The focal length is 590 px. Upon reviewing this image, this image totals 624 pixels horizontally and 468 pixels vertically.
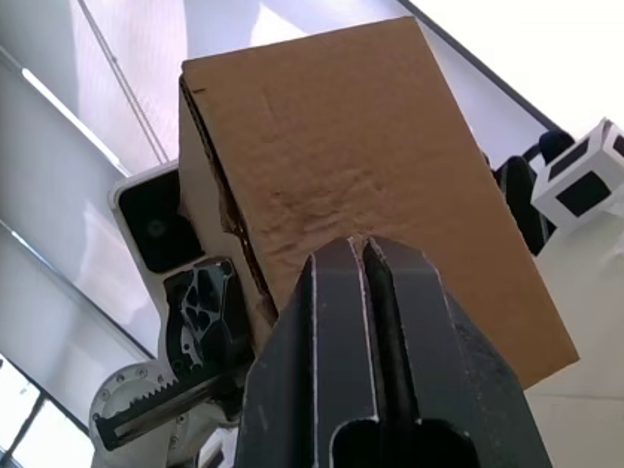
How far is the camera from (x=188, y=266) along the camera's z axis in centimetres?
25.5

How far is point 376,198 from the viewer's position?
0.129 metres

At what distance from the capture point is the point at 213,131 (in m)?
0.126

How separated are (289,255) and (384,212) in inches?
0.92

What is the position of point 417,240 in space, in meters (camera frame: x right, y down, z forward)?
(0.023, 0.001, 0.127)

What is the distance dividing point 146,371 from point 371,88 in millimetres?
239

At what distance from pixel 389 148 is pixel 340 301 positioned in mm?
67

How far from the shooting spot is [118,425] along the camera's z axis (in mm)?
201

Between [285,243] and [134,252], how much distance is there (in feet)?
0.464

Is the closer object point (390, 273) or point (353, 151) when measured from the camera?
point (390, 273)

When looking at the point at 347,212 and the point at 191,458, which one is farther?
the point at 191,458

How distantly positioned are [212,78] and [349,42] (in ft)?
0.109

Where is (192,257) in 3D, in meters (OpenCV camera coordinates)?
(-0.052, 0.010, 0.259)

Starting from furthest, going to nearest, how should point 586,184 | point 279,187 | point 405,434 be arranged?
point 586,184 → point 279,187 → point 405,434

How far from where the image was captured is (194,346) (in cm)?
22.8

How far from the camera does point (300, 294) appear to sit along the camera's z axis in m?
0.080

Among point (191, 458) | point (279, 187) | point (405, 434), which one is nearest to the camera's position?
point (405, 434)

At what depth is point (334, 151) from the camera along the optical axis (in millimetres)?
130

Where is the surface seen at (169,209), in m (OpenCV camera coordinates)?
(-0.060, -0.010, 0.249)

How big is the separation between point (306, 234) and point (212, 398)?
122mm

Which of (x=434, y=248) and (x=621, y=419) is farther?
(x=621, y=419)

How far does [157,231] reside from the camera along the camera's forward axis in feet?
0.813

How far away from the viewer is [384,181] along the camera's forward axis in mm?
130
